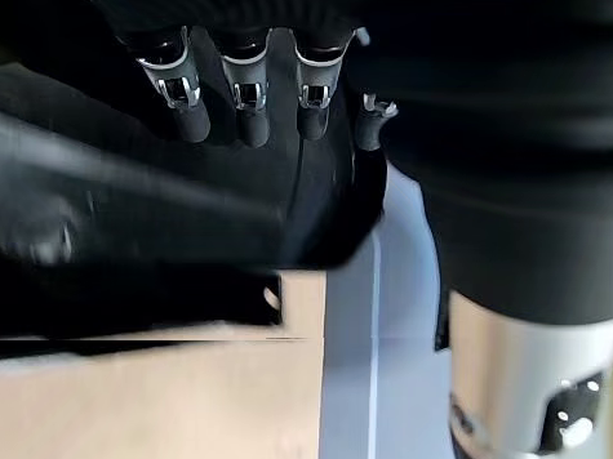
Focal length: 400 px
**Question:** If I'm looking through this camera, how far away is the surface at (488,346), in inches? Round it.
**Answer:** 3in

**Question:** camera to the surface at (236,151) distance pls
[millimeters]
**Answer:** 179mm

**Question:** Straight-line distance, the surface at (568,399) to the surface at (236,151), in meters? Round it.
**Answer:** 0.14m

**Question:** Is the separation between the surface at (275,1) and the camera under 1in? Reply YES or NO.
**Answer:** NO

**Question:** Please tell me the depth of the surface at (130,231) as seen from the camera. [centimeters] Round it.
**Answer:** 14cm

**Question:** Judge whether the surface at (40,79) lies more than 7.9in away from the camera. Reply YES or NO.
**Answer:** NO

